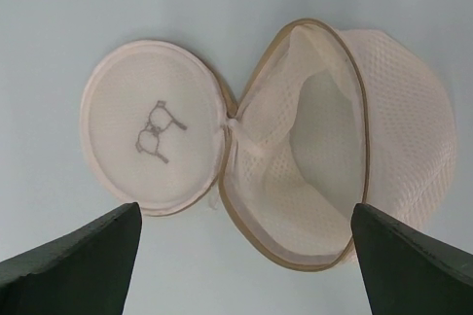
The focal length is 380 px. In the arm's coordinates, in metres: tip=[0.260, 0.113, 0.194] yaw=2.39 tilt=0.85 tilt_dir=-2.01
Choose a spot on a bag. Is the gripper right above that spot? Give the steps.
Bag: pixel (322, 156)
Where the gripper would land: (319, 170)
Gap right in the picture ≈ 0.003 m
Gap up in the picture ≈ 0.012 m
Picture right, in the arm's axes = (cos(yaw), sin(yaw)) = (cos(2.39), sin(2.39)) = (-0.731, 0.683)
Picture up, in the arm's axes = (-sin(yaw), cos(yaw)) = (-0.683, -0.731)
Move = gap right · picture right + gap up · picture up = 0.003 · (-0.731, 0.683) + 0.012 · (-0.683, -0.731) = (-0.010, -0.007) m
New position = tip + move = (0.260, 0.113) + (-0.010, -0.007) = (0.250, 0.106) m
Length of the move = √((-0.010)² + (-0.007)²) = 0.012 m
Lined up (within 0.02 m)? 0.012 < 0.02, so yes
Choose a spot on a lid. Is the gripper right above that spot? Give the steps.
Lid: pixel (152, 126)
Where the gripper would land: (319, 170)
Gap right in the picture ≈ -0.157 m
Gap up in the picture ≈ 0.038 m
Picture right, in the arm's axes = (cos(yaw), sin(yaw)) = (cos(2.39), sin(2.39)) = (-0.731, 0.683)
Picture up, in the arm's axes = (-sin(yaw), cos(yaw)) = (-0.683, -0.731)
Move = gap right · picture right + gap up · picture up = -0.157 · (-0.731, 0.683) + 0.038 · (-0.683, -0.731) = (0.089, -0.135) m
New position = tip + move = (0.260, 0.113) + (0.089, -0.135) = (0.349, -0.022) m
Length of the move = √(0.089² + (-0.135)²) = 0.162 m
Lined up (within 0.02 m)? 0.162 ≥ 0.02, so no
